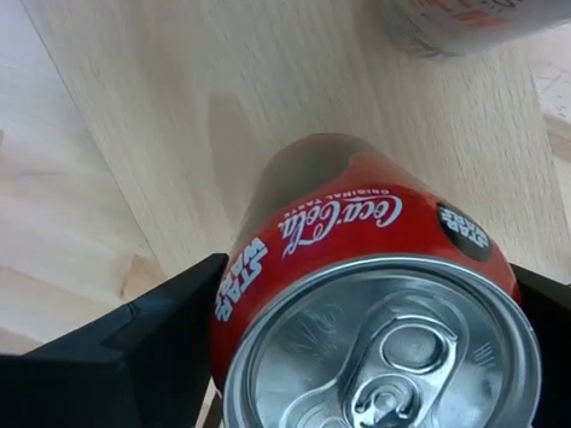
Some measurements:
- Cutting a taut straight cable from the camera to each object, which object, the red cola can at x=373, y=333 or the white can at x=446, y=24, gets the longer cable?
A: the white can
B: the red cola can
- A
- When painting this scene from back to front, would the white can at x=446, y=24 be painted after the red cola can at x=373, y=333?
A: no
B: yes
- A
